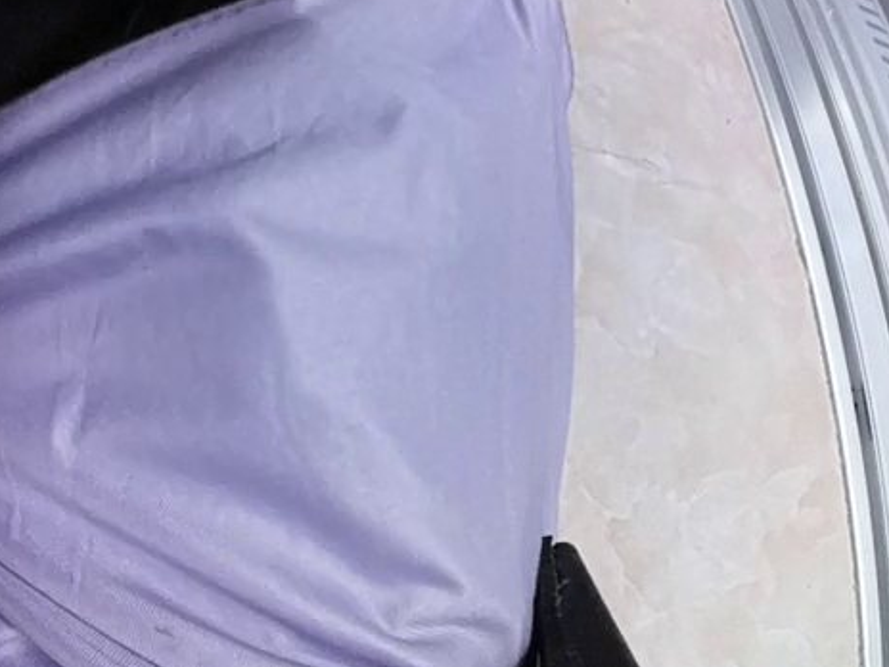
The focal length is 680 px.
how far do I still have to push forward to be even with the metal rail @ (863,353)
Use centimeters.

10.0 centimetres.

Left or right: where is the metal rail @ (863,353) relative to the jaws?

For the metal rail @ (863,353), it's right.

